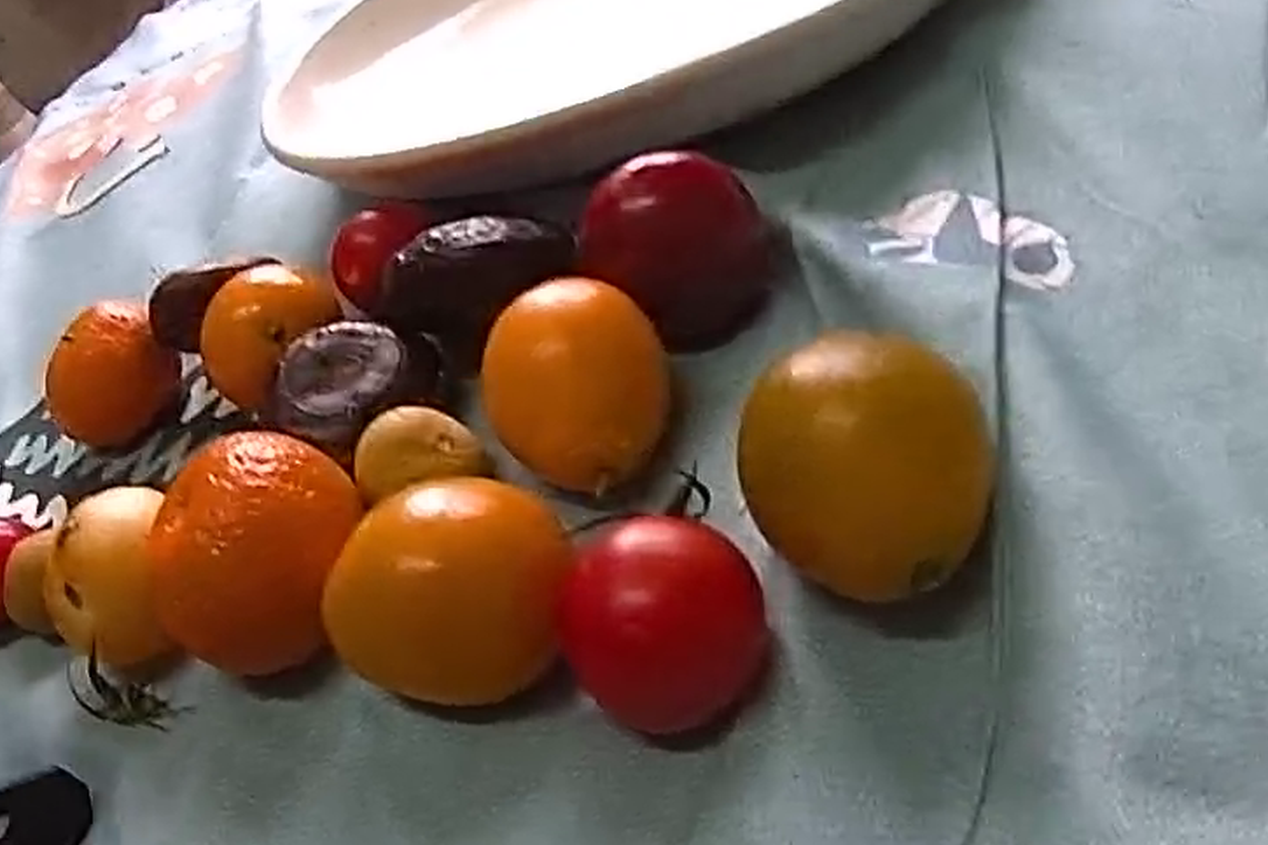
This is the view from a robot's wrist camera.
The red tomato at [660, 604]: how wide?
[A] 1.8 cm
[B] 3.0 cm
[B] 3.0 cm
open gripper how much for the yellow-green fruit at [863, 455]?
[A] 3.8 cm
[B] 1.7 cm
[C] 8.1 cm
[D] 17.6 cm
[A] 3.8 cm
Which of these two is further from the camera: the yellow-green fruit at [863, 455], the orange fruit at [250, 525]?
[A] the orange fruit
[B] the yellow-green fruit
[A] the orange fruit
